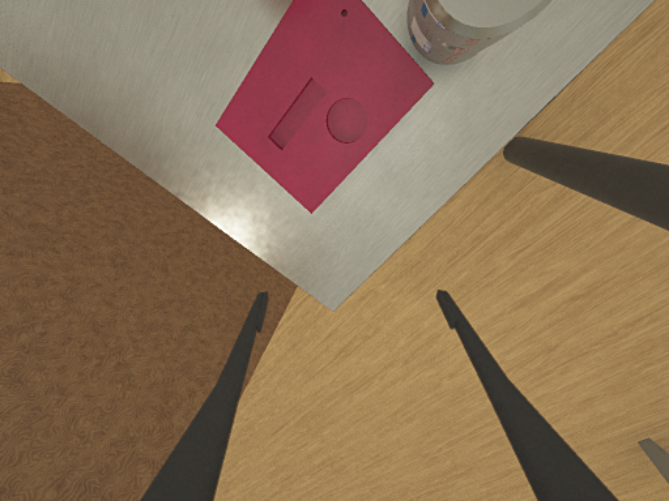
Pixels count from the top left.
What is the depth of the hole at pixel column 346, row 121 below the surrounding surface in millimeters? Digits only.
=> 8
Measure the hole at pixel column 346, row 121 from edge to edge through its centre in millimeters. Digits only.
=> 37
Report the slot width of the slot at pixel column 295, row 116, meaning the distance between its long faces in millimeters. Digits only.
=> 18
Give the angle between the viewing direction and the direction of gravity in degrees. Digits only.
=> 27
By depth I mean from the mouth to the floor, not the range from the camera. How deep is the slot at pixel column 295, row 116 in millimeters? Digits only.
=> 7
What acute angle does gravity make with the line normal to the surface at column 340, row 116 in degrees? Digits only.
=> 0
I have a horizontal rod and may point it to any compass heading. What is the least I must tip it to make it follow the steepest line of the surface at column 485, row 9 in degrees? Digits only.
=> 0
